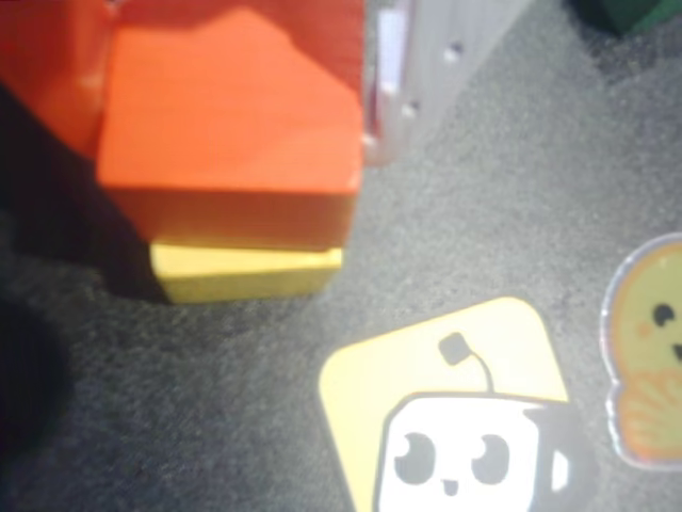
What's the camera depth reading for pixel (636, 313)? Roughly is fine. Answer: 12 cm.
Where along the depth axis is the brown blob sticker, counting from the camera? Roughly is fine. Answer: 12 cm.
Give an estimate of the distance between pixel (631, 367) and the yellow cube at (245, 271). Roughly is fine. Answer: 7 cm.
